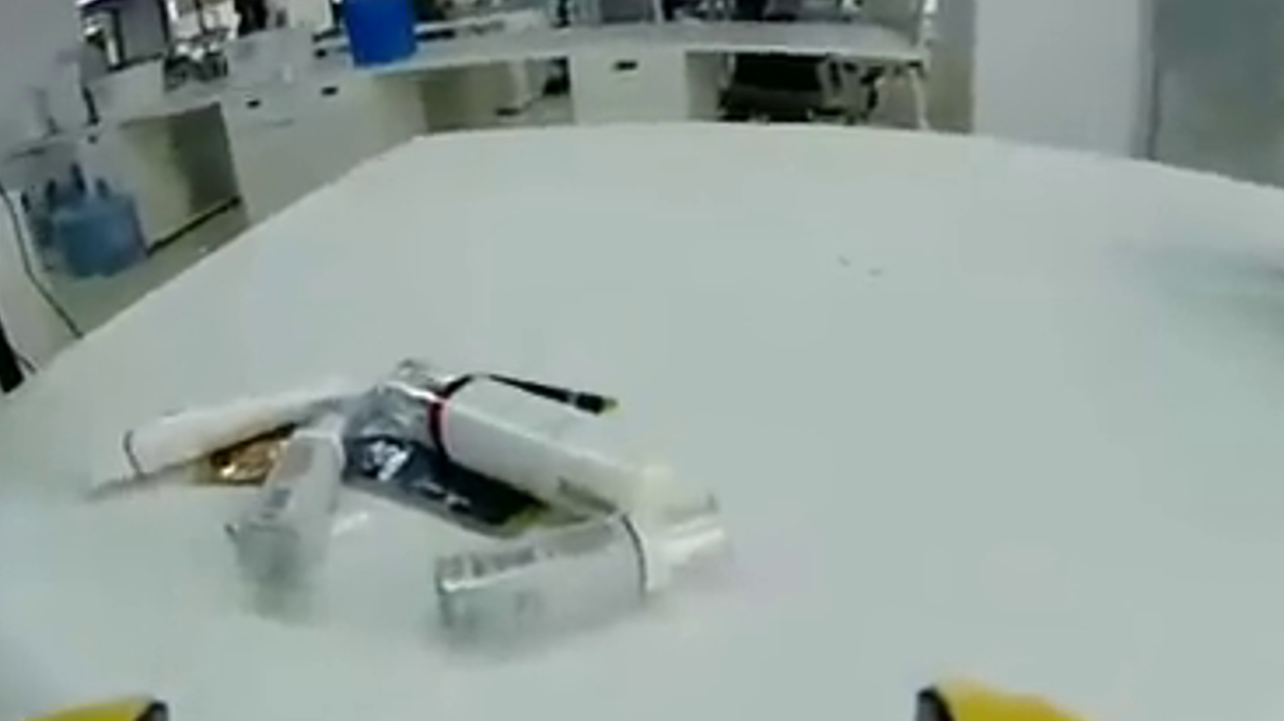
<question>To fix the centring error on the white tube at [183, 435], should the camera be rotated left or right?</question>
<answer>left</answer>
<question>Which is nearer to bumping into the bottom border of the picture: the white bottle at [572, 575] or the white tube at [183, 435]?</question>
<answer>the white bottle</answer>
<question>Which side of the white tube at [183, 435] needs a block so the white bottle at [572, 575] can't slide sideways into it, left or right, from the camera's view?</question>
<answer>right</answer>
